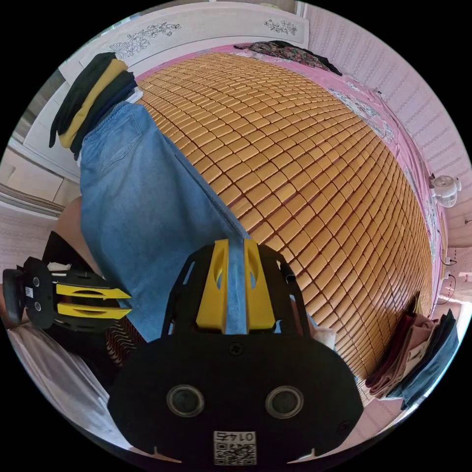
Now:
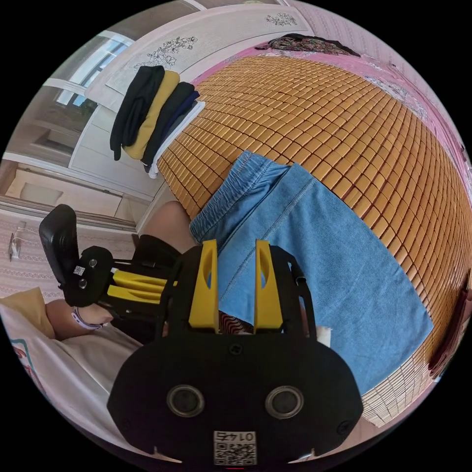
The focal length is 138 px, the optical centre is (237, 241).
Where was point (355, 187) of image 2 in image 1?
[245, 197]
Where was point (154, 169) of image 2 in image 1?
[79, 158]
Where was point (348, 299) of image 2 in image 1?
hidden
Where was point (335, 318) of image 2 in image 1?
hidden
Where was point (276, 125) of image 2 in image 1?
[185, 122]
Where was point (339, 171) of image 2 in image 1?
[230, 178]
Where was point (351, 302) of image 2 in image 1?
hidden
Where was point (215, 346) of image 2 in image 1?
on the gripper
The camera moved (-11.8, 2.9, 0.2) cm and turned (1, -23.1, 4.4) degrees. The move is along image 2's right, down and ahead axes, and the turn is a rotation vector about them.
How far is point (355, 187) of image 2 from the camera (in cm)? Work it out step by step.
Same point in image 1: (245, 197)
Lens distortion: too large to triangulate
Depth ≈ 17.1 cm
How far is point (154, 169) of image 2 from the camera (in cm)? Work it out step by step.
Same point in image 1: (79, 158)
Lens distortion: too large to triangulate
Depth ≈ 43.5 cm
